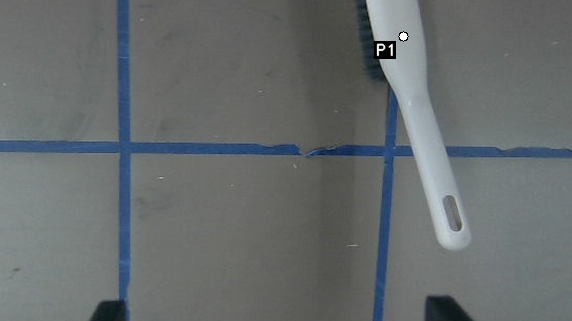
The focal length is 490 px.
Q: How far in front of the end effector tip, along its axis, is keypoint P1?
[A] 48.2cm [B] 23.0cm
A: [B]
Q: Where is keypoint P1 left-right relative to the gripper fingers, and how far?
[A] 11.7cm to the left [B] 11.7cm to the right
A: [B]
